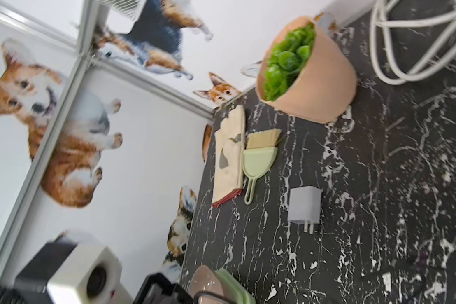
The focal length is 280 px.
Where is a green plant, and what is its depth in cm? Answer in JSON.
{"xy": [290, 54], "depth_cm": 37.8}
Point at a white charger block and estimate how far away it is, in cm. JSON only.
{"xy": [303, 197], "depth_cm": 44.1}
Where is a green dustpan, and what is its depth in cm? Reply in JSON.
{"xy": [257, 157], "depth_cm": 62.6}
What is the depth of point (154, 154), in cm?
87.2
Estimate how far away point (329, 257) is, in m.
0.40
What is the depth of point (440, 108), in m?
0.33
